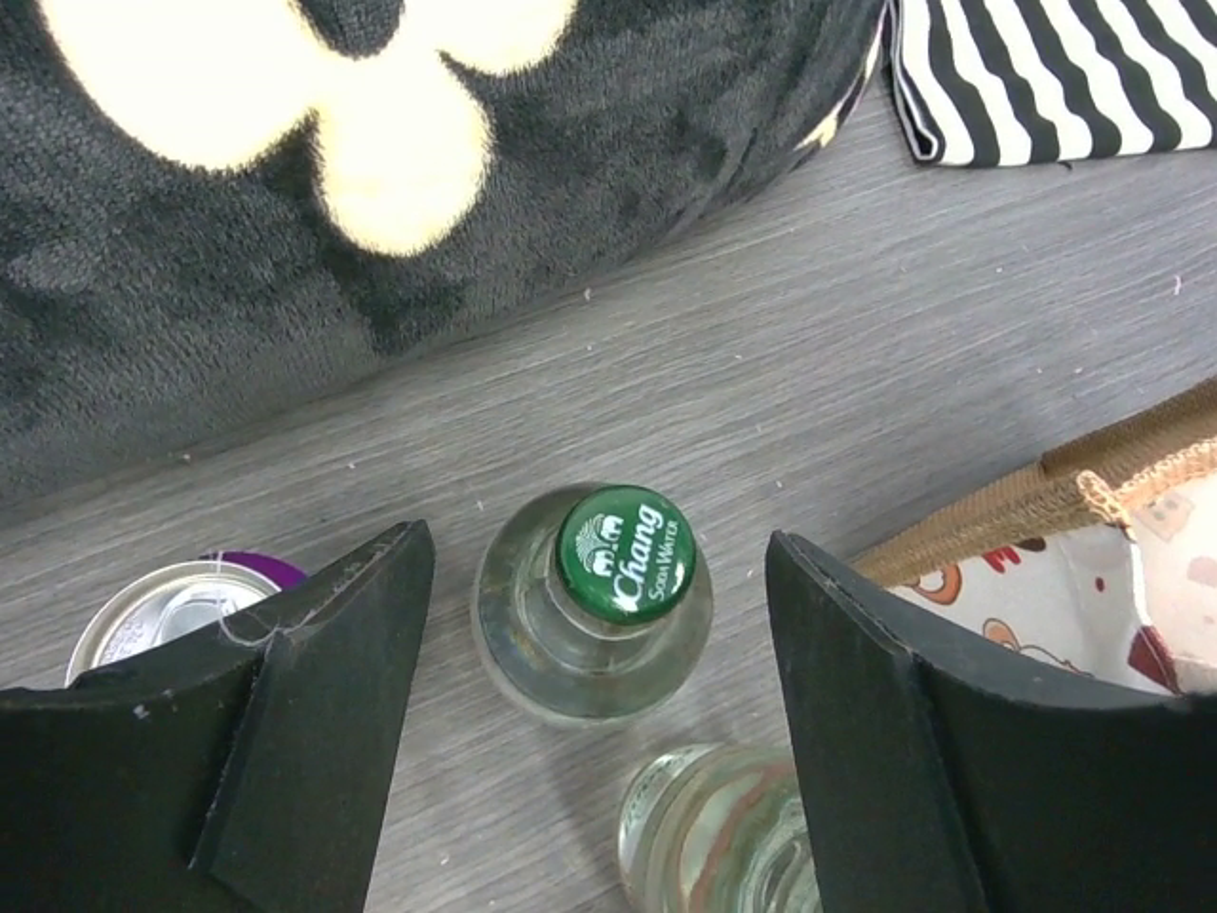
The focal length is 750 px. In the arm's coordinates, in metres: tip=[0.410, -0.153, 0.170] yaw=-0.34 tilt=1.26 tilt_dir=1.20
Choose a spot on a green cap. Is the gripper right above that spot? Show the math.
Green cap: at (624, 552)
Going straight down, the gripper lands at: (597, 544)
Offset right in the image ~ 0.004 m
Offset up in the image ~ -0.004 m
Image right, in the arm's axes = (cos(yaw), sin(yaw)) = (cos(-0.34), sin(-0.34)) = (0.943, -0.333)
Image up, in the arm's axes = (-sin(yaw), cos(yaw)) = (0.333, 0.943)
Move = offset right * image right + offset up * image up = 0.004 * (0.943, -0.333) + (-0.004) * (0.333, 0.943) = (0.002, -0.005) m
New position = tip + move = (0.410, -0.153) + (0.002, -0.005) = (0.412, -0.158) m
Distance to move = sqrt(0.002**2 + (-0.005)**2) = 0.005 m
Lined up (within 0.02 m)? 0.005 < 0.02, so yes
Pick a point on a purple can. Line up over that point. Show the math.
Purple can: at (162, 609)
Going straight down, the gripper lands at: (597, 544)
Offset right in the image ~ -0.099 m
Offset up in the image ~ -0.008 m
Image right, in the arm's axes = (cos(yaw), sin(yaw)) = (cos(-0.34), sin(-0.34)) = (0.943, -0.333)
Image up, in the arm's axes = (-sin(yaw), cos(yaw)) = (0.333, 0.943)
Move = offset right * image right + offset up * image up = -0.099 * (0.943, -0.333) + (-0.008) * (0.333, 0.943) = (-0.096, 0.025) m
New position = tip + move = (0.410, -0.153) + (-0.096, 0.025) = (0.314, -0.128) m
Distance to move = sqrt((-0.096)**2 + 0.025**2) = 0.099 m
Lined up already (within 0.02 m)? 0.099 >= 0.02, so no
